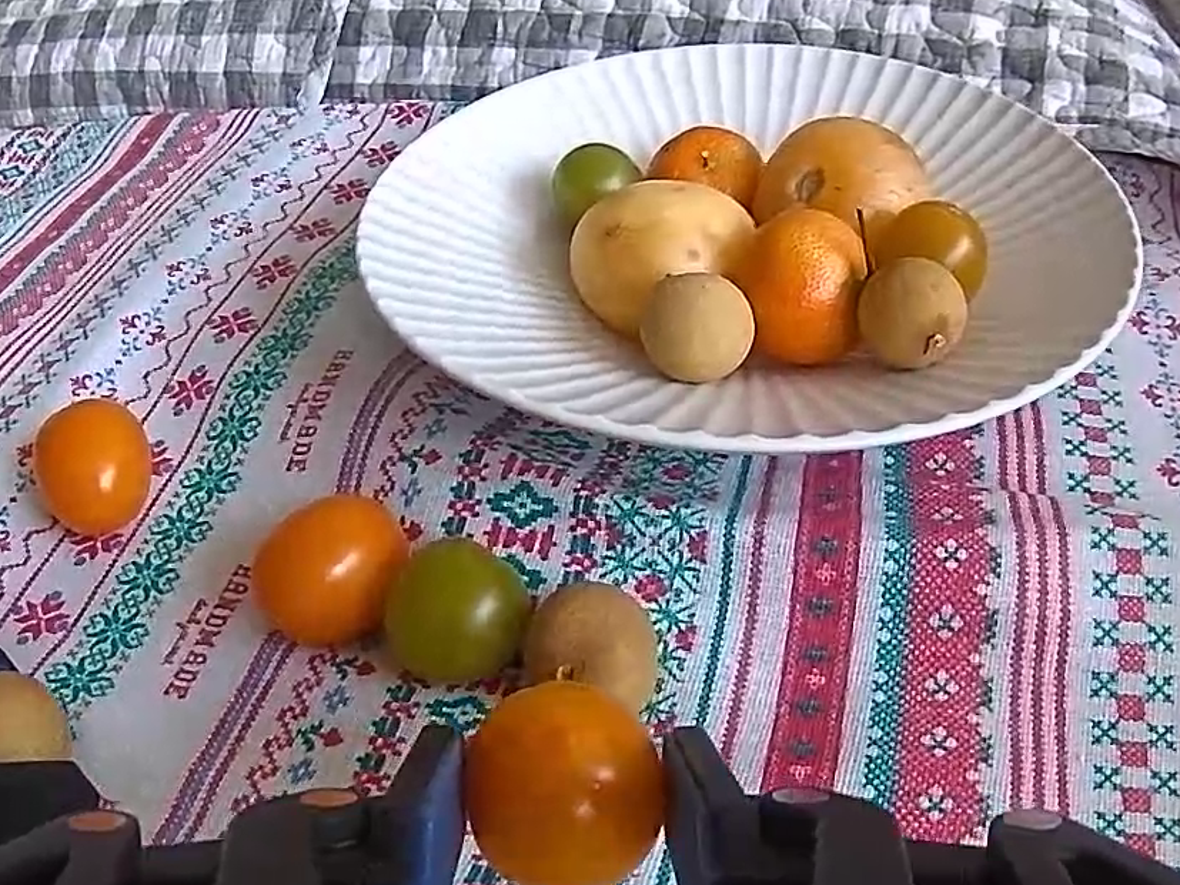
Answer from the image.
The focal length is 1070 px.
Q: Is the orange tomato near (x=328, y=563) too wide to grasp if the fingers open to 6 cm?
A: no
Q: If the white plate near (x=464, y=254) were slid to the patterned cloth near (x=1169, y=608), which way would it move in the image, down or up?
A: down
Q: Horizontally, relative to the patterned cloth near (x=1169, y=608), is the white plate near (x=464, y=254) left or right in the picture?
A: left
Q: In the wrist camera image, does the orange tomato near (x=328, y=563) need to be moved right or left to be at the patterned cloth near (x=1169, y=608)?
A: right
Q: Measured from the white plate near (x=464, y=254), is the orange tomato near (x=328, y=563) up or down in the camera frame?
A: down
